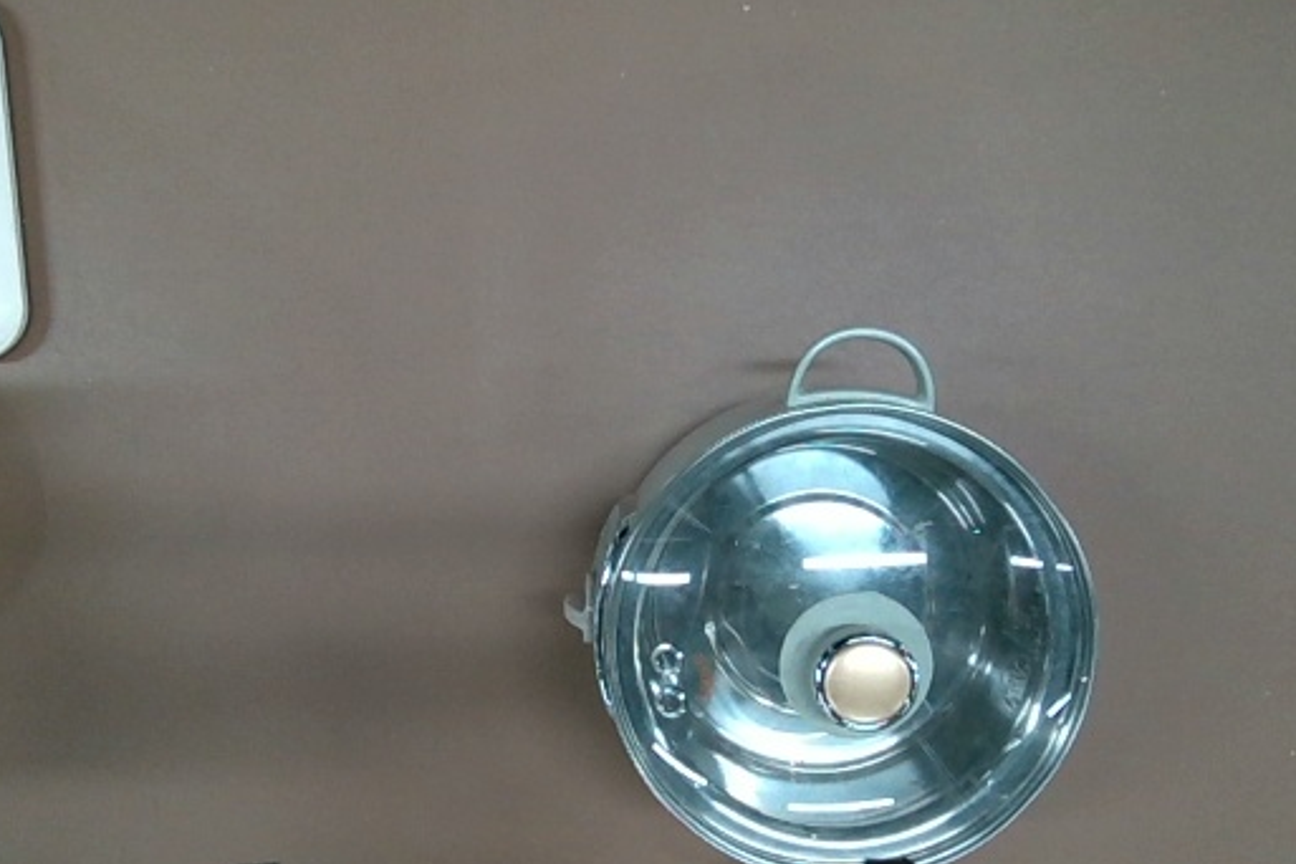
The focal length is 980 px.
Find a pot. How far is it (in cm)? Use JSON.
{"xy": [850, 665], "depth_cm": 43.8}
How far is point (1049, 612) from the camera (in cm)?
50.1
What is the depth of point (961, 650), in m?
0.570
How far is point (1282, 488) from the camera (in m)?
0.588
